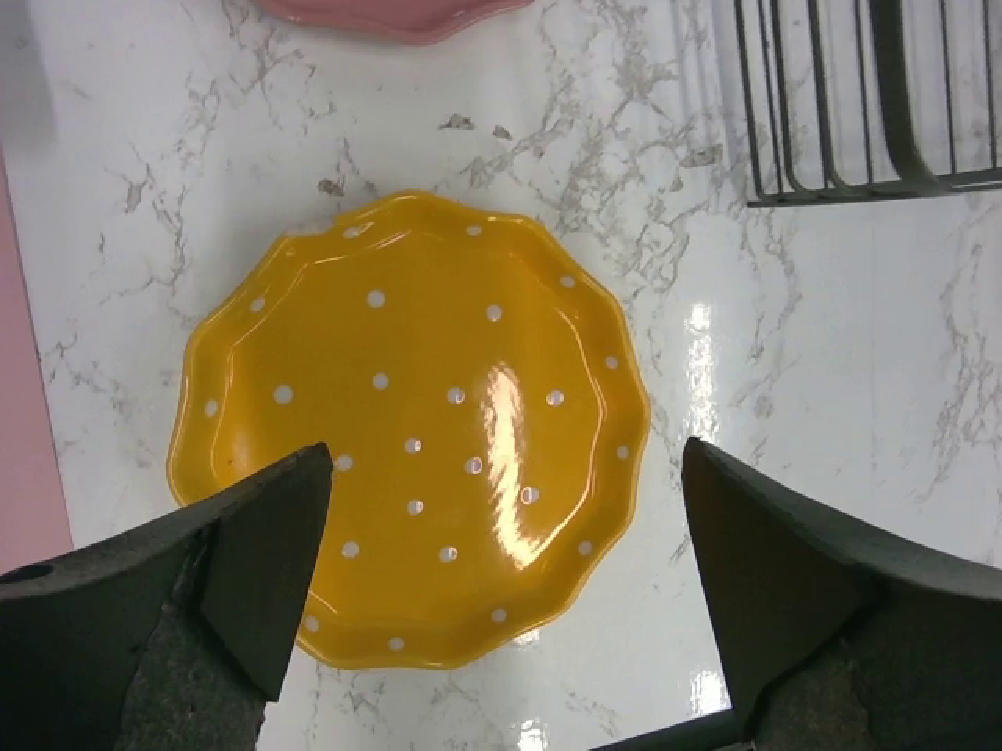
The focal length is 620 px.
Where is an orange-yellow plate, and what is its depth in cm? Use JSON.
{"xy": [426, 337], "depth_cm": 25.9}
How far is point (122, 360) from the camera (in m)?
0.23
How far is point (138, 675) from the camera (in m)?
0.07
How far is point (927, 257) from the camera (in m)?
0.36
